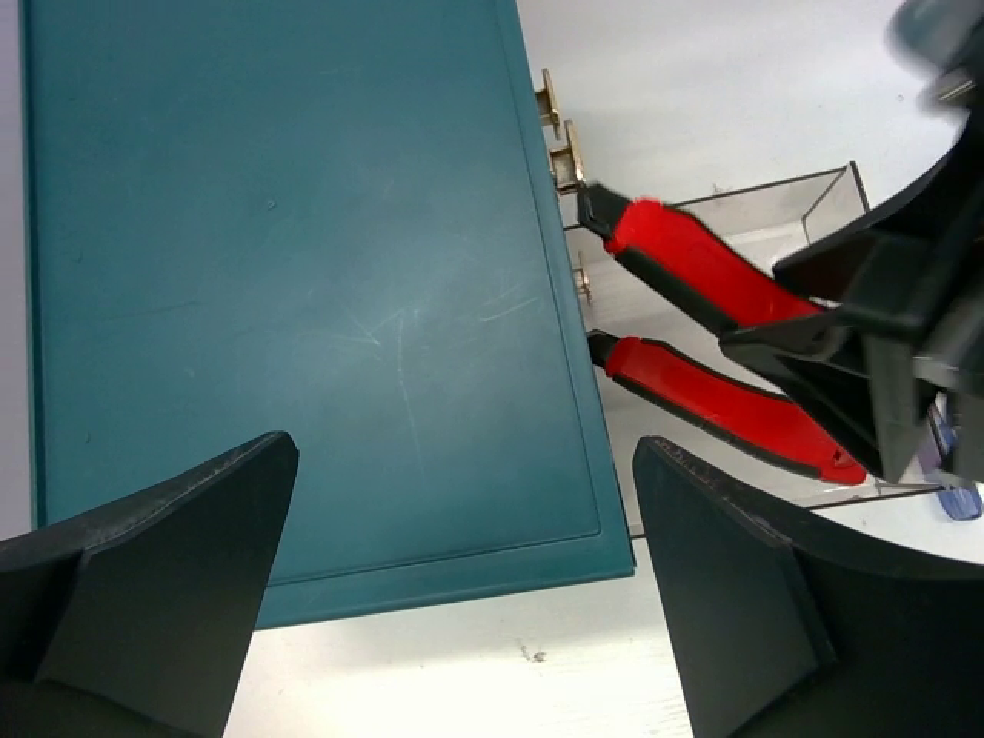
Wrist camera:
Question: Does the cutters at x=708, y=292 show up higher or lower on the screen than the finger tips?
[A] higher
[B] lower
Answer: A

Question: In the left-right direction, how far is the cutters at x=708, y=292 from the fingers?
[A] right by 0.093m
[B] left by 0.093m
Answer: A

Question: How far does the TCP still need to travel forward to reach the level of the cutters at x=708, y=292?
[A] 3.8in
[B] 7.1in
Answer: A

